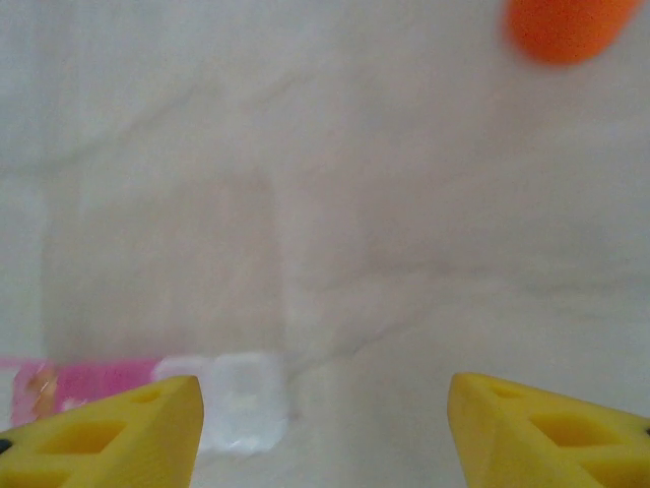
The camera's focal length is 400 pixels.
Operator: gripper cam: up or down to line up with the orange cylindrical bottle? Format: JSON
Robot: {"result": "up"}
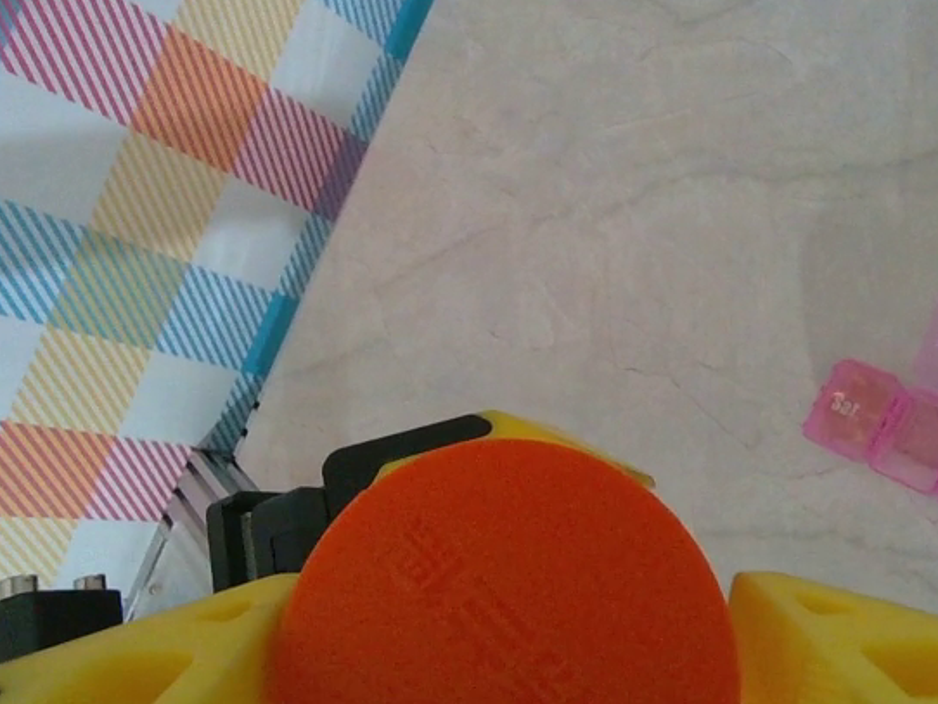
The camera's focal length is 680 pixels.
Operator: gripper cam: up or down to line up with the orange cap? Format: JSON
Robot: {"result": "up"}
